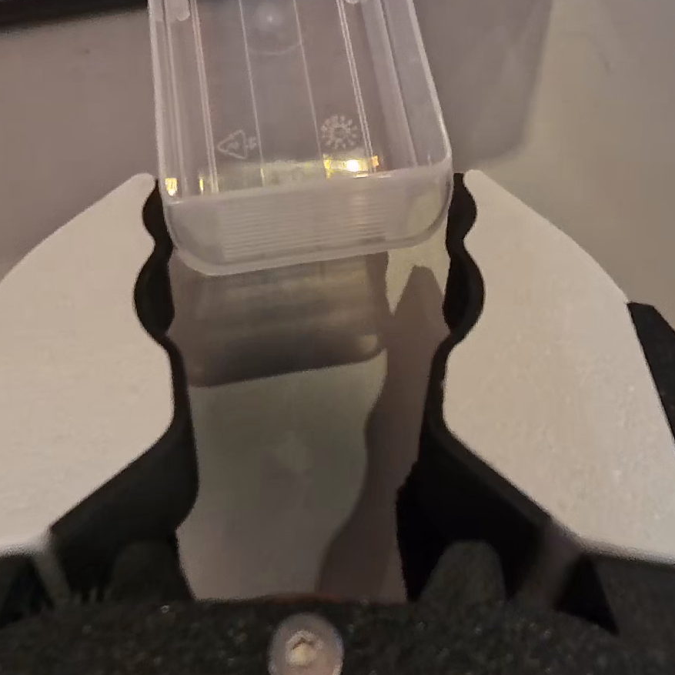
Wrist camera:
the point at (x=396, y=28) z-depth: 5.1 in
point-to-point distance the point at (x=466, y=338)–the point at (x=396, y=28): 3.2 in
range to the point at (x=466, y=338): 3.4 in
